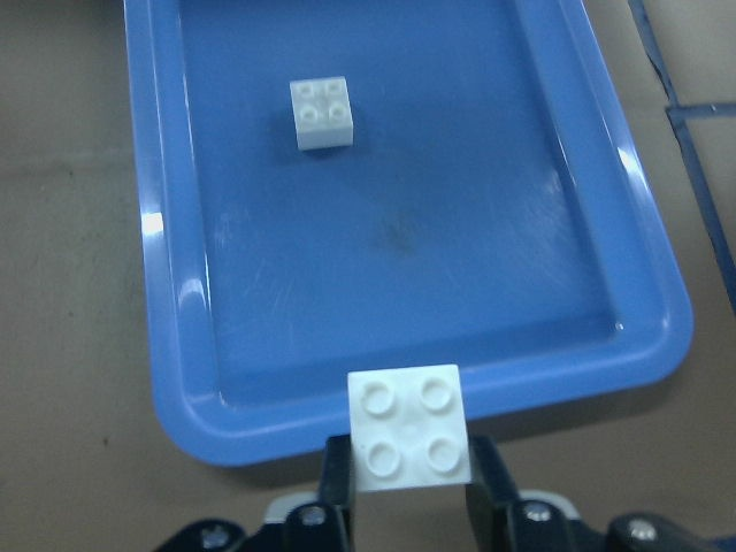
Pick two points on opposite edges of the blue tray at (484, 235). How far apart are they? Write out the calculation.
True size ≈ 26.0 cm
Edge pixels: (143, 235), (651, 197)
Size in pixels = √((651 − 143)² + (235 − 197)²) = 509 px
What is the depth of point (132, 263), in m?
0.286
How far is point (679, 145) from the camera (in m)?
0.329
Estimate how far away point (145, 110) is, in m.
0.281
